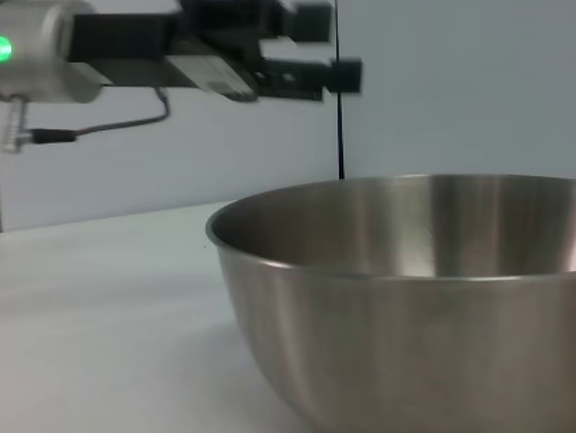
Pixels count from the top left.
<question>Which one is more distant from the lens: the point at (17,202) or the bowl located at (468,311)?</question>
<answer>The point at (17,202)</answer>
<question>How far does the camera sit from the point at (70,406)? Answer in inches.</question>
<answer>18 in</answer>
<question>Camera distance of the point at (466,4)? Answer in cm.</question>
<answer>82 cm</answer>
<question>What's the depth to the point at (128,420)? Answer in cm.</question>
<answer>45 cm</answer>
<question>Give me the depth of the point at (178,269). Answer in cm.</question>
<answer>71 cm</answer>
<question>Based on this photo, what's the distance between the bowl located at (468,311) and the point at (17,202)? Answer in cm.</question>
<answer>66 cm</answer>
